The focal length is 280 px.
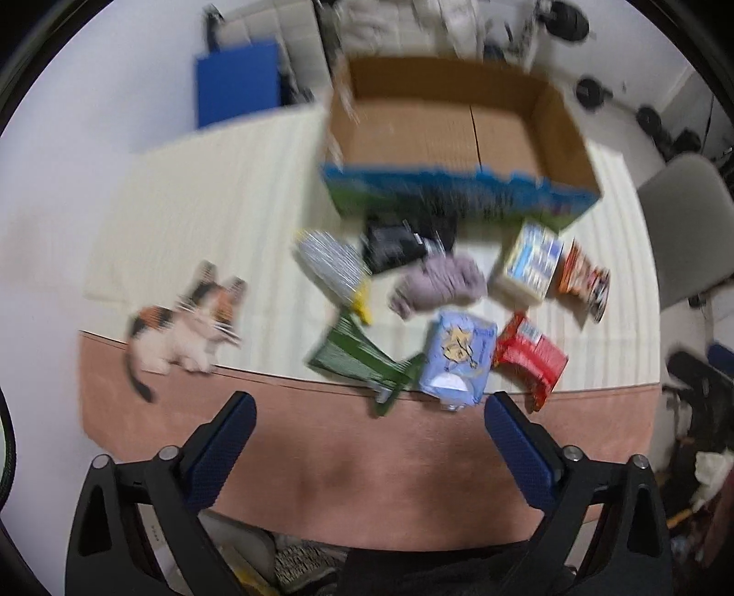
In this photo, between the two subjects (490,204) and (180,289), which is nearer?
(490,204)

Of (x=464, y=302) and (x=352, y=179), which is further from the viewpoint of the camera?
(x=464, y=302)

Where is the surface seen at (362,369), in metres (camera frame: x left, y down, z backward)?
(0.006, 0.064, -0.293)

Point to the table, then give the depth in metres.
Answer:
(321, 459), 0.295 metres

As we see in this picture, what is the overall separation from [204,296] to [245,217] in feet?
0.407

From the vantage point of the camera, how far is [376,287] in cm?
32.5

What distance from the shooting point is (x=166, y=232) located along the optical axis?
1.227 ft

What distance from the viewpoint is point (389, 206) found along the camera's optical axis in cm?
30.5

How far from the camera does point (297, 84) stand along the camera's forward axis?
0.728 meters

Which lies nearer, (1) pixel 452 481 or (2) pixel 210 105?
(1) pixel 452 481

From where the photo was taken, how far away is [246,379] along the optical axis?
0.320m

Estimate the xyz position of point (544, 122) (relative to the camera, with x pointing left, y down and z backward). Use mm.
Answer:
(-283, -299, -314)

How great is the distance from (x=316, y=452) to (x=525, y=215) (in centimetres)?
37.2

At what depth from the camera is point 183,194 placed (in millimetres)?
385

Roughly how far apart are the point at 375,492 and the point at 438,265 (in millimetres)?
272

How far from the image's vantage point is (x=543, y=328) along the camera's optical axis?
30.0cm

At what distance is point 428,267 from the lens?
305mm

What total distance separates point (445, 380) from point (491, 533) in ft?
0.775
